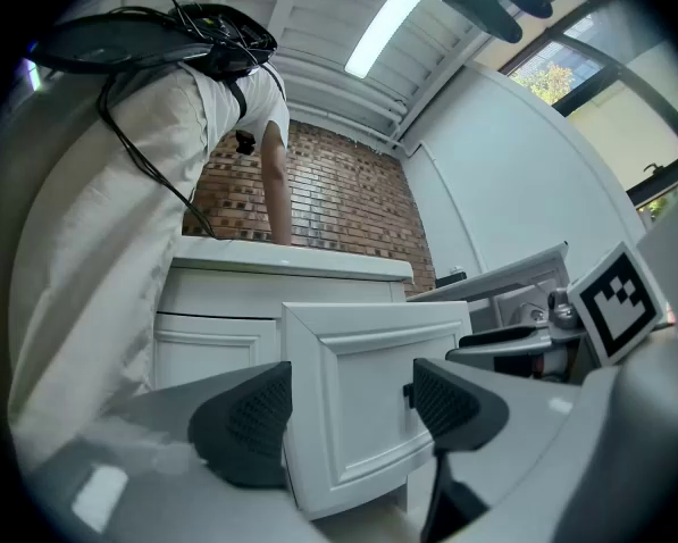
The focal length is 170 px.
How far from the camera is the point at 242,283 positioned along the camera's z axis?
32.4 centimetres

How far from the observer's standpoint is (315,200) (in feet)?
3.72

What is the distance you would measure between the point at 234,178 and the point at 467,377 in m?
1.37

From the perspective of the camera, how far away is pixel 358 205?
126.8 centimetres

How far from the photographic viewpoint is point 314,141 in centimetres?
140.2

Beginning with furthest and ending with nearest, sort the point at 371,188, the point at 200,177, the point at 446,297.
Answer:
1. the point at 371,188
2. the point at 200,177
3. the point at 446,297

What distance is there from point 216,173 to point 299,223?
0.71 m

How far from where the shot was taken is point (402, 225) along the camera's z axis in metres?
1.39

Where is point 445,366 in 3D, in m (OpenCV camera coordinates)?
(0.050, 0.046, 0.067)

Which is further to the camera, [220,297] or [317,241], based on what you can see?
[317,241]

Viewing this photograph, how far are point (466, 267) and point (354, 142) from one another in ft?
5.64

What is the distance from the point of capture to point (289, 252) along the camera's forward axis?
0.35 metres

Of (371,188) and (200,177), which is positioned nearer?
(200,177)

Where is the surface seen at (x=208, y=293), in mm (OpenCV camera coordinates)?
(-257, 44, 293)

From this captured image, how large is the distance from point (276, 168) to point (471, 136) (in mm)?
1688

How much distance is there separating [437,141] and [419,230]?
1.00 meters

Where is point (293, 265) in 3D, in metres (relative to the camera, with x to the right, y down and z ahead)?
(-0.094, -0.013, 0.349)

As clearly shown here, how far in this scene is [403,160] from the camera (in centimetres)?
177.7

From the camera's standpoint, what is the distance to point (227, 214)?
87.9 centimetres

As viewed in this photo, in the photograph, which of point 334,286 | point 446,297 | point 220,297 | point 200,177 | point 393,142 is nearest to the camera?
point 220,297

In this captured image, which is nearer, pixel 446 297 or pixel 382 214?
pixel 446 297

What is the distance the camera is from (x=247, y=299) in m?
0.32

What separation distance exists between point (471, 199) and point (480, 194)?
3.25 inches
